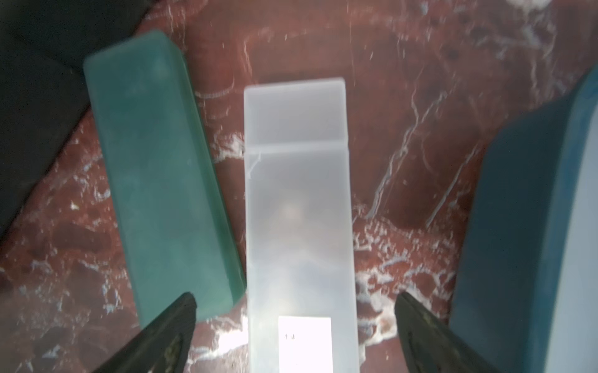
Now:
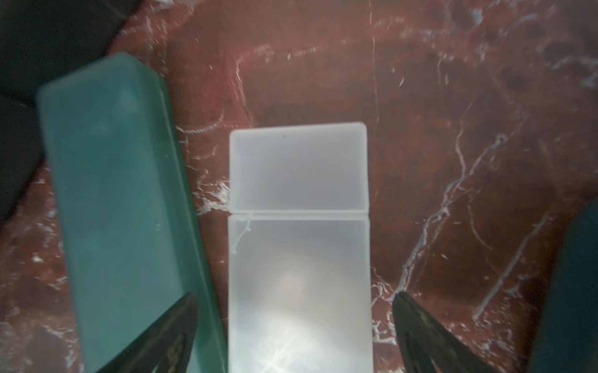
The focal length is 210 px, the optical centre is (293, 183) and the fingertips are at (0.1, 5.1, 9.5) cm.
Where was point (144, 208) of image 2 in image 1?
[176, 149]
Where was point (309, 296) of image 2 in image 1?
[303, 215]
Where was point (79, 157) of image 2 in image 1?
[121, 111]
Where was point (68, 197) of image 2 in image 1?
[111, 143]
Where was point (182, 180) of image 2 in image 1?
[203, 133]
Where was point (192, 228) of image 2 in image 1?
[213, 170]
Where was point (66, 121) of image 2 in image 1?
[109, 83]
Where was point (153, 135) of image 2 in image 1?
[182, 93]
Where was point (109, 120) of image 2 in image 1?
[145, 82]
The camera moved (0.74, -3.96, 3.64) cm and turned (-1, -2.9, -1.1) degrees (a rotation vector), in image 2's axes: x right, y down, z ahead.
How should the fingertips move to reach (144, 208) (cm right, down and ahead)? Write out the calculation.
Match in image 1: (176, 149)
Lens distortion: small
Corrected for the turn = (176, 149) rotated by (1, 2.9, 1.1) degrees = (190, 144)
Disparity in y = 144 - 208 = -64 px
Pixels from centre = 144 - 183 = -39 px
Depth = (focal length * move down - pixels from centre * move ahead) / disparity = (210 * (-3.96) - (-39) * 3.64) / (-64) = (-831.6 - (-141.96)) / (-64) = -689.64 / (-64) = 10.8 cm
Right of the camera = (x - centre x) * depth / focal length = (144 - 293) * 10.8 / 210 = -7.7 cm
Down from the camera = (y - centre y) * depth / focal length = (208 - 183) * 10.8 / 210 = 1.3 cm
Offset = (right, down, depth) - fingertips = (-7.7, 1.3, 10.8) - (0.1, 5.1, 9.5) = (-7.8, -3.8, 1.3) cm
Between the fingers? no
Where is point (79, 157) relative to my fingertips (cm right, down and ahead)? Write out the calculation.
Match in image 1: (121, 111)
Lens distortion: small
Corrected for the turn = (121, 111) rotated by (1, 2.9, 1.1) degrees = (138, 107)
Disparity in x = 138 - 79 = 59 px
Pixels from centre = 138 - 293 = -155 px
Depth = (focal length * move right - pixels from centre * move ahead) / disparity = (210 * 0.74 - (-155) * 3.64) / 59 = (155.4 - (-564.2)) / 59 = 719.6 / 59 = 12.2 cm
Right of the camera = (x - centre x) * depth / focal length = (79 - 293) * 12.2 / 210 = -12.4 cm
Down from the camera = (y - centre y) * depth / focal length = (157 - 183) * 12.2 / 210 = -1.5 cm
Offset = (right, down, depth) - fingertips = (-12.4, -1.5, 12.2) - (0.1, 5.1, 9.5) = (-12.5, -6.6, 2.7) cm
Between the fingers? no
